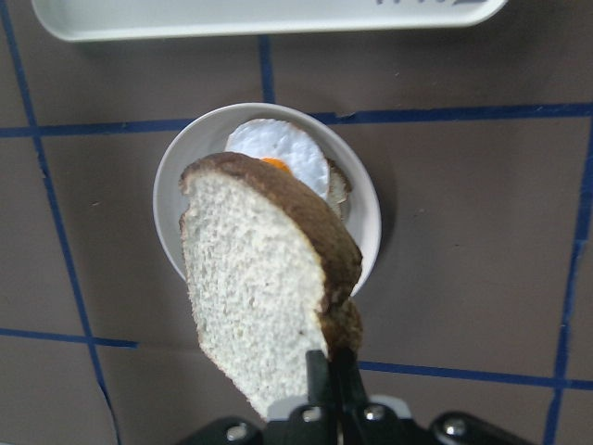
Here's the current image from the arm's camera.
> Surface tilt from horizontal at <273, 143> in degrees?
9 degrees
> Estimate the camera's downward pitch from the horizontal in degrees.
66 degrees
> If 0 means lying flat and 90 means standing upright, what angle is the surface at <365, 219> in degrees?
47 degrees
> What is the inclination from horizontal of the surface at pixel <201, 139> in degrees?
44 degrees
